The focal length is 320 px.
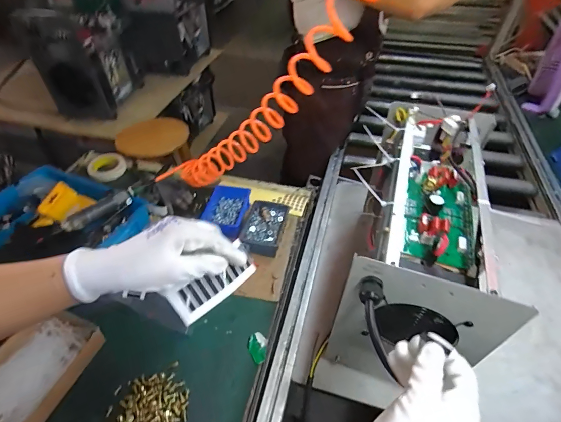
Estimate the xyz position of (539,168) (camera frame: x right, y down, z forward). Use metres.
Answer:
(0.867, -0.138, 1.130)

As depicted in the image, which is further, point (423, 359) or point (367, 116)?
point (367, 116)

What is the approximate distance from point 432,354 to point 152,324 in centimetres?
52.9

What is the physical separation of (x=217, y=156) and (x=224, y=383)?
1.635 ft

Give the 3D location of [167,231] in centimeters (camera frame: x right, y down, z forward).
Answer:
(-11.0, 2.0, 30.5)

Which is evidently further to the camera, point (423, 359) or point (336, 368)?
point (336, 368)

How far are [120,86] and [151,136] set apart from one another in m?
0.587

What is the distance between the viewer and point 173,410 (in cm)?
51.2

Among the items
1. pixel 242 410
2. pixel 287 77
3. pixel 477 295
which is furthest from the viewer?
pixel 287 77

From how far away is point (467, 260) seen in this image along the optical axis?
18.56 inches

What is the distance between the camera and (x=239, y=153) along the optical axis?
0.726 m

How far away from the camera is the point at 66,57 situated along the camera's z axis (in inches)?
56.73

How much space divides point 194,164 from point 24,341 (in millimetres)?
505

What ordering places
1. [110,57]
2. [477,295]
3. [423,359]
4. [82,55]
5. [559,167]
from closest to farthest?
[423,359] < [477,295] < [559,167] < [82,55] < [110,57]

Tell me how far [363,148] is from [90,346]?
1.013m

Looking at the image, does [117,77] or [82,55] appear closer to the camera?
[82,55]

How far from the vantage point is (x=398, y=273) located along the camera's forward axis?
15.40 inches

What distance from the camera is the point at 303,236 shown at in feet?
2.733

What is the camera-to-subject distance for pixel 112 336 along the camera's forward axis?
603 mm

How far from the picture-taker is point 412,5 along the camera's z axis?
816 millimetres

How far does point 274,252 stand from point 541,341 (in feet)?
1.882

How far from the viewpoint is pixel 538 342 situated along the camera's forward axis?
657mm

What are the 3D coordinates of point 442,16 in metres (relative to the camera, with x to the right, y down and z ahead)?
(0.909, -1.088, 1.917)
